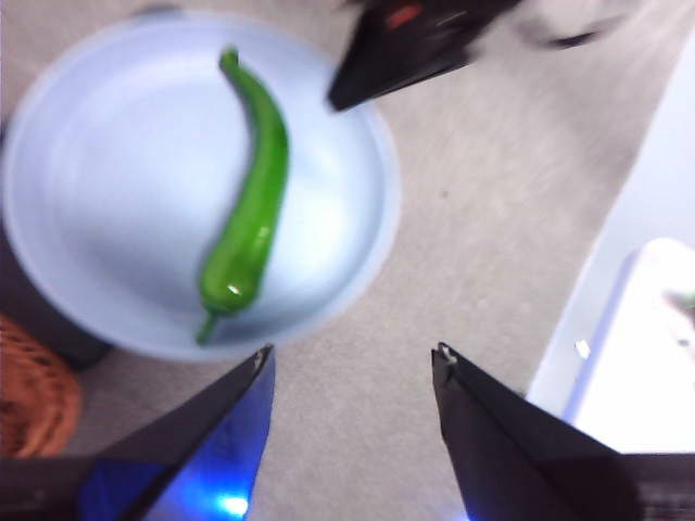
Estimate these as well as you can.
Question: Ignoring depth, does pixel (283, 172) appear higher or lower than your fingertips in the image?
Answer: Higher

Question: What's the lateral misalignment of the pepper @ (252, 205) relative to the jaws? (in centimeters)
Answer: Left 5.4 cm

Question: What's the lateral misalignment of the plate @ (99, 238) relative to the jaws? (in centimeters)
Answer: Left 13.6 cm

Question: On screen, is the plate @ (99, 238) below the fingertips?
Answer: No

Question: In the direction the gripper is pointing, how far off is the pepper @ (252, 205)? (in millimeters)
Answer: 139 mm

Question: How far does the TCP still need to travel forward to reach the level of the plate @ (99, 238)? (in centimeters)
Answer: 13.5 cm

